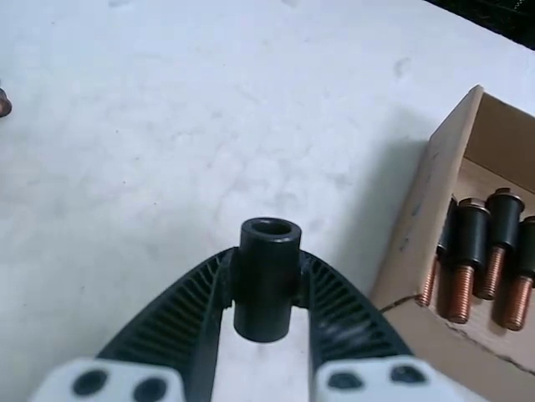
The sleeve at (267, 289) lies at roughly 12 centimetres from the camera.
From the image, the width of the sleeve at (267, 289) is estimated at 2 centimetres.
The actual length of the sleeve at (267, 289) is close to 4 centimetres.
